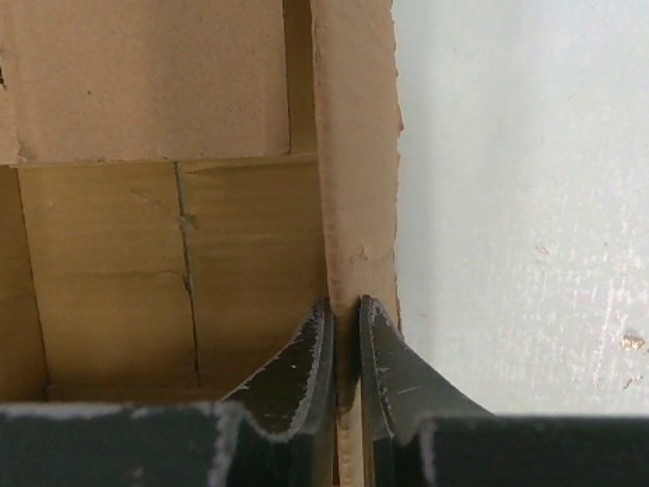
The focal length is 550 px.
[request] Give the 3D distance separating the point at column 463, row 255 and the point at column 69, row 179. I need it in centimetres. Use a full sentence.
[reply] Taking depth into account, the point at column 463, row 255 and the point at column 69, row 179 are 17.2 cm apart.
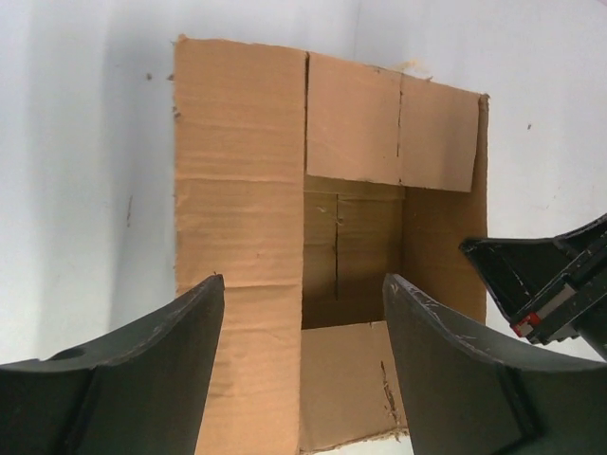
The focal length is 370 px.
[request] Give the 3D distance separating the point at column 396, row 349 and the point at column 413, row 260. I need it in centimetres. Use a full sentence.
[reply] Taking depth into account, the point at column 396, row 349 and the point at column 413, row 260 are 27.2 cm apart.
